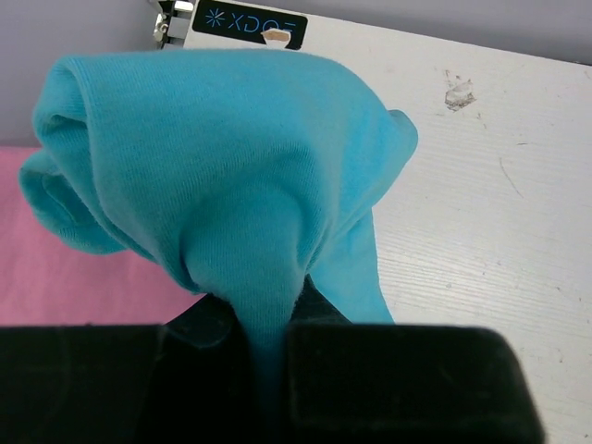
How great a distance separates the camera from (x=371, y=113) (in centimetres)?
14.3

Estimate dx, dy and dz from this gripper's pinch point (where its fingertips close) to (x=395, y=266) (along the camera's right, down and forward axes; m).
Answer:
(0.100, 0.020, 0.173)

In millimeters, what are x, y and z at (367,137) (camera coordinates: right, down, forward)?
(31, -34, 142)

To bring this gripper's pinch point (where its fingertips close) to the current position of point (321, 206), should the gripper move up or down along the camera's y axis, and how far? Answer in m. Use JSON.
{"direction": "up", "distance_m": 0.022}

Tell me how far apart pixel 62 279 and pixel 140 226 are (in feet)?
0.72

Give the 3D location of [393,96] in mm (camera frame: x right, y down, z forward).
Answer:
(96, -118, 331)

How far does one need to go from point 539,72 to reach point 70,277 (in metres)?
0.43

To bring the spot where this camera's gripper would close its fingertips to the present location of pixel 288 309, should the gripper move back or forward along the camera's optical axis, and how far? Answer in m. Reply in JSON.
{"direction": "back", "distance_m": 0.059}

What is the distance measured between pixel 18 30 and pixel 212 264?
267 millimetres

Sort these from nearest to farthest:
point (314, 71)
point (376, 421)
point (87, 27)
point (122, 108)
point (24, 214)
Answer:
point (376, 421), point (122, 108), point (314, 71), point (24, 214), point (87, 27)

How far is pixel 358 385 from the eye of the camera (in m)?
0.03

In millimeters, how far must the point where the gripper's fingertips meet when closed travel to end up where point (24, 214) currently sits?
207

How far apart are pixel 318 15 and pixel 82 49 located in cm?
21.4

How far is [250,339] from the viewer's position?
0.256 ft

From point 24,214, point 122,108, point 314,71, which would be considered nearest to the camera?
point 122,108

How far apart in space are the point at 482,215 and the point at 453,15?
175 millimetres

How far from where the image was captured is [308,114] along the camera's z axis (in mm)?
109

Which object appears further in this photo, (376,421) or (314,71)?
(314,71)

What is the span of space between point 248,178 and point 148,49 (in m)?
0.37

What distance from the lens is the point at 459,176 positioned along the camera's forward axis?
0.32 metres

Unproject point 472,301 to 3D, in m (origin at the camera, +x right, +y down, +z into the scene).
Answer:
(0.160, 0.066, 0.315)

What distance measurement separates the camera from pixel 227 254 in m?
0.09

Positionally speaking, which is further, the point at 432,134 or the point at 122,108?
the point at 432,134

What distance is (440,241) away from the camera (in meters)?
0.32

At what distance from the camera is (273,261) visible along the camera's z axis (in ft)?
0.30

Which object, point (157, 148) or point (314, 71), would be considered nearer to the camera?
point (157, 148)

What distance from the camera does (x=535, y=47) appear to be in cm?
32.5
